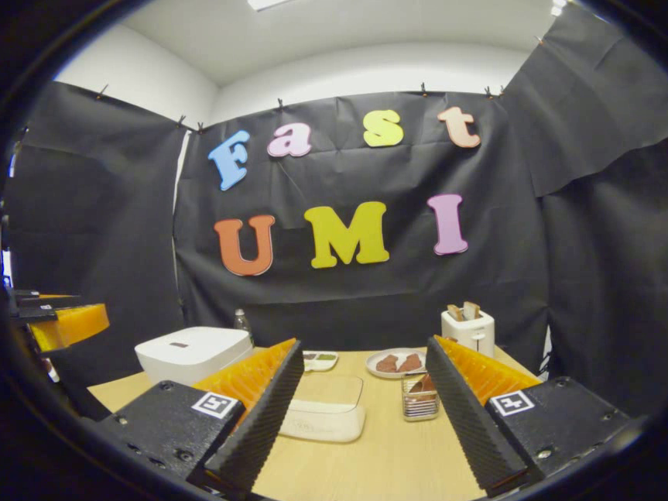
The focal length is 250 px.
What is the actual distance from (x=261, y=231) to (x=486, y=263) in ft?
3.44

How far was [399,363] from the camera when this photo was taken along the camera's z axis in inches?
28.06

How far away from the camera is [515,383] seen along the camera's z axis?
0.238ft

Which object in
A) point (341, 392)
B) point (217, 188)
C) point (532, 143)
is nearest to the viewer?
point (341, 392)

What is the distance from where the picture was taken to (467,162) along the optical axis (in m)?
0.99

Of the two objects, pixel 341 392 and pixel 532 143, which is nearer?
pixel 341 392

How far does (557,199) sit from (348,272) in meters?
1.03

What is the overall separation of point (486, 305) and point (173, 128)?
6.542 feet

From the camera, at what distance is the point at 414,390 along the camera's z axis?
42.5 centimetres

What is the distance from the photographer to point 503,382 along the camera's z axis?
78 millimetres

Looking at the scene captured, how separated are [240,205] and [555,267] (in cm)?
152.6

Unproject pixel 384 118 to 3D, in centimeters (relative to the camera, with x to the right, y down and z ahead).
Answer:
(24.3, -76.7, 110.0)

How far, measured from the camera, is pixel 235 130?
4.053ft

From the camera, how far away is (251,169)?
1.18m

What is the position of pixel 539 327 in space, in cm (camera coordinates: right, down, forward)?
(95.7, 42.7, 82.7)

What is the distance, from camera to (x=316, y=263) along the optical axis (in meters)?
1.13

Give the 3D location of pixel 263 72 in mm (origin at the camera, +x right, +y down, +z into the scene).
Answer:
(-639, -1651, 1499)

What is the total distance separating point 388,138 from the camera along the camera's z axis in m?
1.09

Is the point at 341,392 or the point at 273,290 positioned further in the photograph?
the point at 273,290

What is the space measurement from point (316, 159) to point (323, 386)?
108.5cm

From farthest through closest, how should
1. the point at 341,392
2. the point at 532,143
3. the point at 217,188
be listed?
the point at 217,188 → the point at 532,143 → the point at 341,392

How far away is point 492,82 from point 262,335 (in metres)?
2.18

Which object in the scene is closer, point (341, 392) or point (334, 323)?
point (341, 392)
